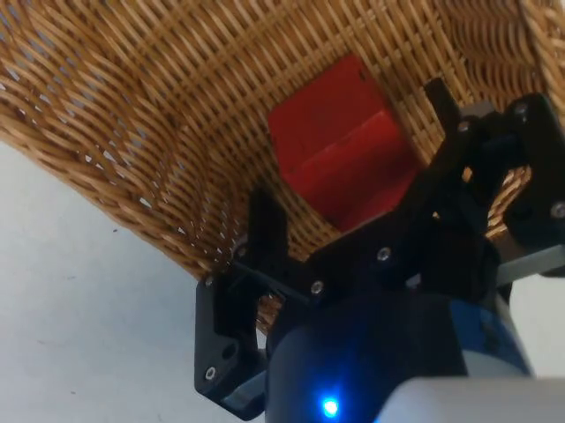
If I'm looking through this camera, how far away is the point at (494, 92) (cm)?
approx. 25.3cm
What's the camera's distance to the point at (153, 66) (cm)?
approx. 23.7cm
distance camera the point at (236, 232)
Use cm.
approx. 28.0cm
Which is closer: the point at (513, 55), the point at (169, 246)?
the point at (513, 55)
Tell me the distance from the camera to the point at (517, 80). Use cm.
approx. 22.6cm
Length of the straight line joining the point at (169, 246) and the point at (153, 66) (cm)?
approx. 8.0cm
